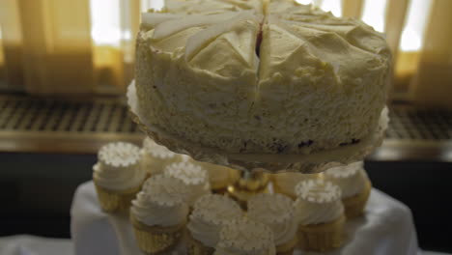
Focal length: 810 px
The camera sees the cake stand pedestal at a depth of 95.6 cm.
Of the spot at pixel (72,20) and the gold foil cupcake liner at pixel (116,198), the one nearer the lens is the gold foil cupcake liner at pixel (116,198).
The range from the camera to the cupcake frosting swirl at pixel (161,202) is 88.2 cm.
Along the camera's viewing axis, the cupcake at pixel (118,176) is 94.3 cm out.
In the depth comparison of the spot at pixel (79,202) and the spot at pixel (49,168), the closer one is the spot at pixel (79,202).
